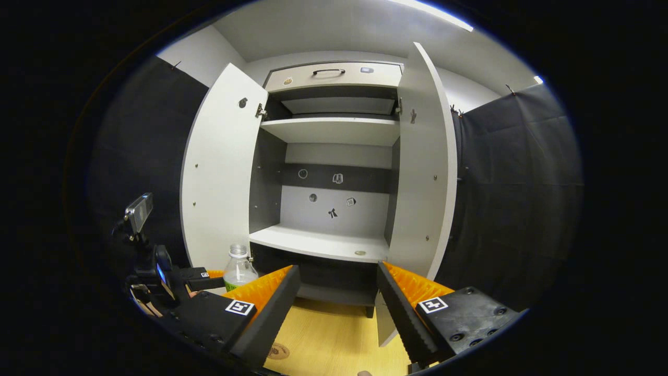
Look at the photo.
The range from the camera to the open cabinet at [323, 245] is 52.1 centimetres.
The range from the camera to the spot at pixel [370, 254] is 46.0 centimetres.
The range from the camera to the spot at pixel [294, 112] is 71.3 centimetres.
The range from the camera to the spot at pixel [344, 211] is 69.7 centimetres.
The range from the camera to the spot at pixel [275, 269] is 63.6 centimetres.
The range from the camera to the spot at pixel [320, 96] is 54.2 centimetres.
